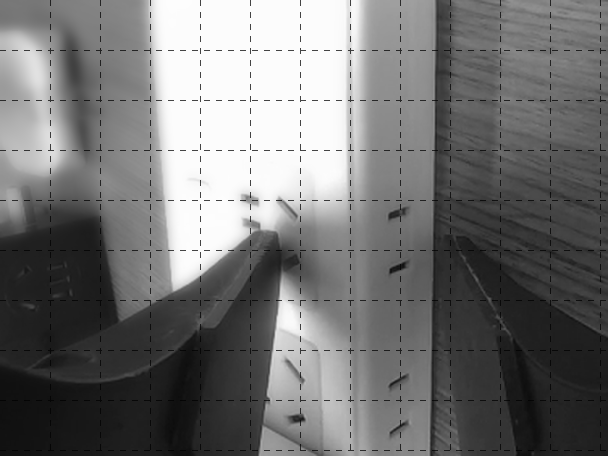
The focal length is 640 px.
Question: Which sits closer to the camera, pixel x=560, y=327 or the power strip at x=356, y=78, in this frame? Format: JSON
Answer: {"result": "pixel x=560, y=327"}

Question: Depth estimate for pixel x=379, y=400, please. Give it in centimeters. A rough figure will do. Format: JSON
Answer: {"result_cm": 15}

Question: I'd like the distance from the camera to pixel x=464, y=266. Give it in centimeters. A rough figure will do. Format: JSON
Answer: {"result_cm": 12}

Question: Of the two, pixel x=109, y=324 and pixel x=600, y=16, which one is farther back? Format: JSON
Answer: {"result": "pixel x=109, y=324"}

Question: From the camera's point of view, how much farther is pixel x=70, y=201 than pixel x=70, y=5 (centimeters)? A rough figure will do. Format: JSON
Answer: {"result_cm": 4}

